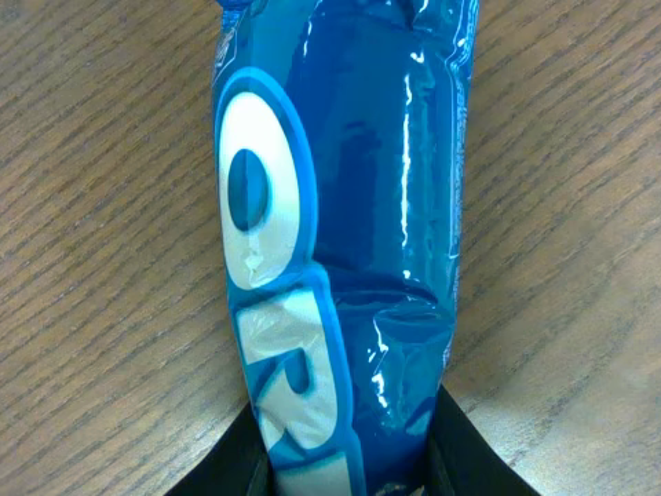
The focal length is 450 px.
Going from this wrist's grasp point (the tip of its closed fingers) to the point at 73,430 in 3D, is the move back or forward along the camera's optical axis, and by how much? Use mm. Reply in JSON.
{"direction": "forward", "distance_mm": 20}

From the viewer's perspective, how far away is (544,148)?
0.100m

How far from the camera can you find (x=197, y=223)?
10.9 cm

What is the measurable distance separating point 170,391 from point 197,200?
0.048 metres

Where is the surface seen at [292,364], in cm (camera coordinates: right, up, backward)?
(-0.5, -1.7, -6.4)

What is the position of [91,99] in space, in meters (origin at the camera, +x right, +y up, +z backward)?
(-0.059, 0.037, -0.111)

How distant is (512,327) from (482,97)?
54mm

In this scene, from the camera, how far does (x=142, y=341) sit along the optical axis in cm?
11.2

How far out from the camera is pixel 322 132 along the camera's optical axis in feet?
0.200

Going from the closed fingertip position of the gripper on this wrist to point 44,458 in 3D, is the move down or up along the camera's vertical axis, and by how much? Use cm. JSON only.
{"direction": "down", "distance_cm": 1.9}

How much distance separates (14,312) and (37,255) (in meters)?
0.016

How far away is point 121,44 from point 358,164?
0.083 meters

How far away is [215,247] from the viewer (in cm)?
10.9

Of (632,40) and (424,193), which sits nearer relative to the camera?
(424,193)

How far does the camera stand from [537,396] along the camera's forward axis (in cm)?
10.2

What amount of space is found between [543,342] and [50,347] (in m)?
0.121

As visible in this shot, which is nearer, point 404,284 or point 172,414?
point 404,284

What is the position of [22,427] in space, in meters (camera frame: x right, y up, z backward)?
(-0.079, -0.046, -0.116)

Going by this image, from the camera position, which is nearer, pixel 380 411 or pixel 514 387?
pixel 380 411

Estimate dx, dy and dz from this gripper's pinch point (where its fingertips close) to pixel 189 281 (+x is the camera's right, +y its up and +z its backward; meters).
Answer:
(-0.037, 0.026, -0.015)

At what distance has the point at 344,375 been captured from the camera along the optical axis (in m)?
0.061

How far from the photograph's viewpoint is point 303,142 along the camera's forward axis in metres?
0.062

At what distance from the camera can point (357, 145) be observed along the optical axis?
0.061m

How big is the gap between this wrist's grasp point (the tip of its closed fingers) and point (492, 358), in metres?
0.037
